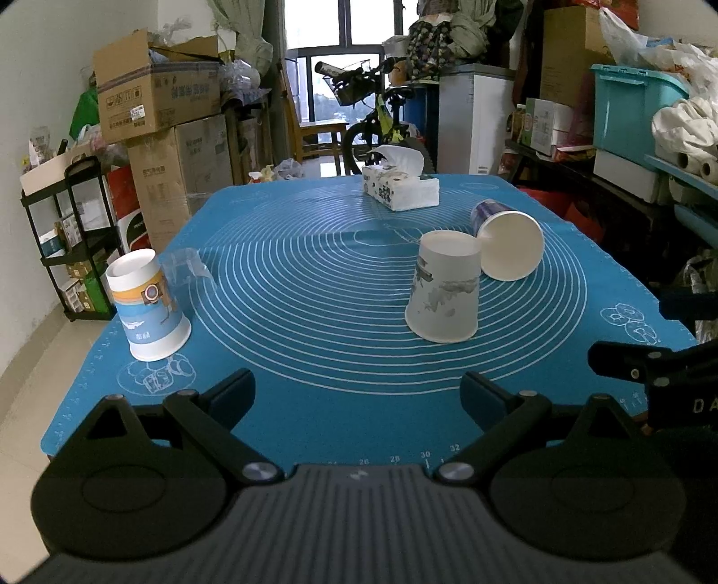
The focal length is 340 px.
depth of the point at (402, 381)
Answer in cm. 24 centimetres
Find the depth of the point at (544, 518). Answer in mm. 41 millimetres
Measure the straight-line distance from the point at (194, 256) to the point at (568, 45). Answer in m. 1.32 metres
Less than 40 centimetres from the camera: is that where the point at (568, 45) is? no
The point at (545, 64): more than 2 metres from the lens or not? no
